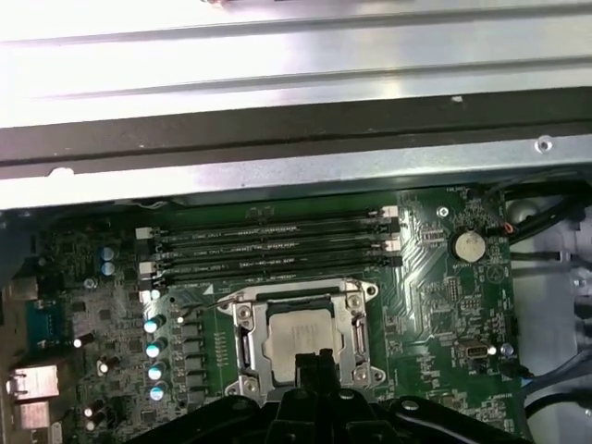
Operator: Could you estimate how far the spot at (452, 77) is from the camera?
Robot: 26.7 centimeters
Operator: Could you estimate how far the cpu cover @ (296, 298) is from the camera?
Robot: 22.8 centimeters
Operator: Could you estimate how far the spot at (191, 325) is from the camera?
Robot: 22.6 centimeters
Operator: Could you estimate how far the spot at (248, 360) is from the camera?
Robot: 22.8 centimeters
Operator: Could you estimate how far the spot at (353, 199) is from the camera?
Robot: 23.5 centimeters
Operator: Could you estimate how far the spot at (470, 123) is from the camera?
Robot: 8.6 centimeters
